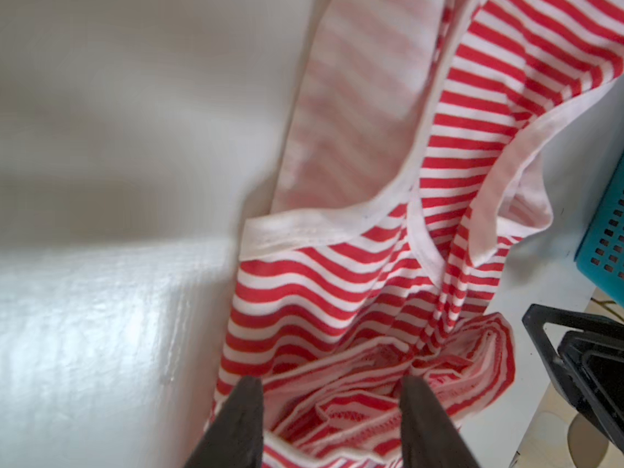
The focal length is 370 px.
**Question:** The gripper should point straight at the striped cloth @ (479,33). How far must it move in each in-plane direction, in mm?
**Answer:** 57 to the right; 74 up

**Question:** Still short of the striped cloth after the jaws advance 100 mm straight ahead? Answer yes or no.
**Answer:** no

